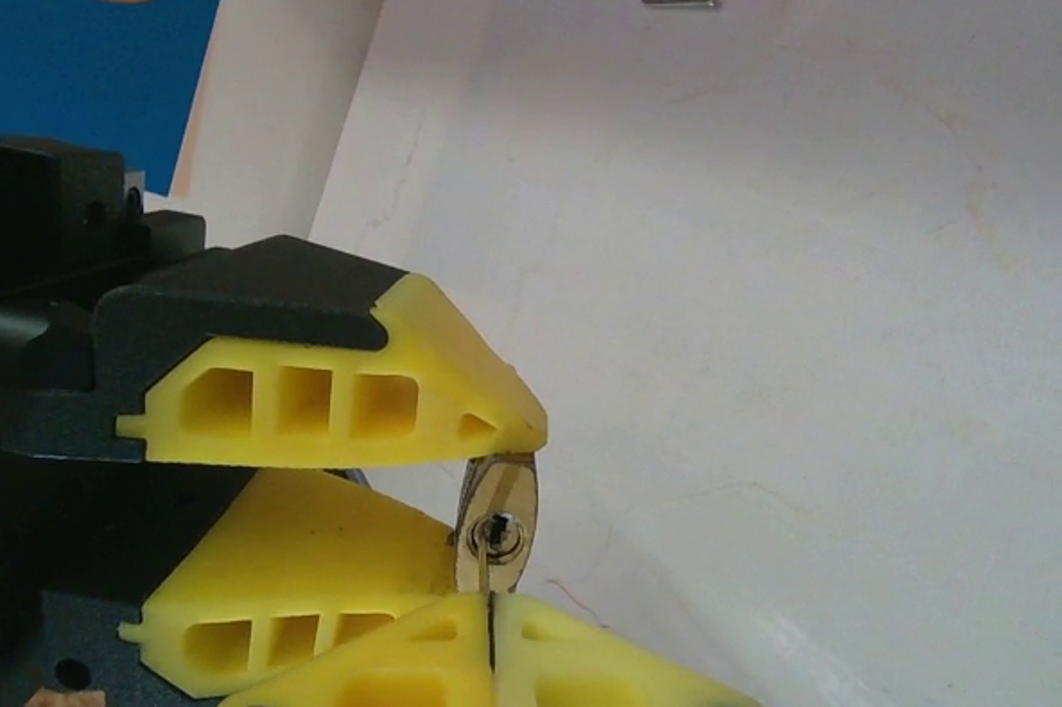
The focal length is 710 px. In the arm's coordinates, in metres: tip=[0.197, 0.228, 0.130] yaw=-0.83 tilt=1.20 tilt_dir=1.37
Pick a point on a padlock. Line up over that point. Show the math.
Padlock: pixel (499, 526)
Where the gripper would land: (946, 647)
Error right in the picture ≈ -0.016 m
Error up in the picture ≈ 0.017 m
Picture right, in the arm's axes = (cos(yaw), sin(yaw)) = (cos(-0.83), sin(-0.83)) = (0.675, -0.738)
Picture up, in the arm's axes = (-sin(yaw), cos(yaw)) = (0.738, 0.675)
Move = error right × picture right + error up × picture up = -0.016 × (0.675, -0.738) + 0.017 × (0.738, 0.675) = (0.002, 0.023) m
Goal = tip + move = (0.197, 0.228) + (0.002, 0.023) = (0.199, 0.251) m
Length of the move = √(0.002² + 0.023²) = 0.023 m
Lined up before the move (within 0.02 m)? 0.023 ≥ 0.02, so no
